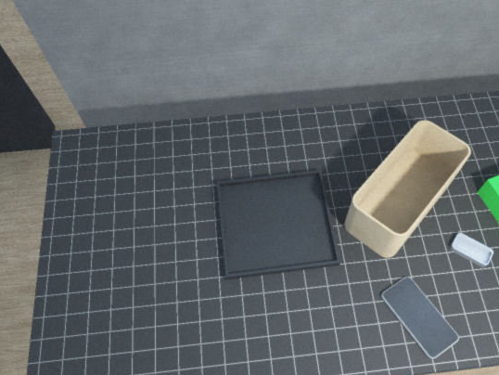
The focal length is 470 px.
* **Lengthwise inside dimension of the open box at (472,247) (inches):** 2.8
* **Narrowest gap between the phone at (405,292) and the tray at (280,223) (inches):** 3.8
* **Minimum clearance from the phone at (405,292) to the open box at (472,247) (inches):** 4.3
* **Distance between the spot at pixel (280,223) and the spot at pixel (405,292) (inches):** 11.2
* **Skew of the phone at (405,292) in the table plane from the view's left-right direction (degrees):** 58
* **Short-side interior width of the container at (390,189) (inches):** 4.5
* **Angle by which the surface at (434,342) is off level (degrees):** 0
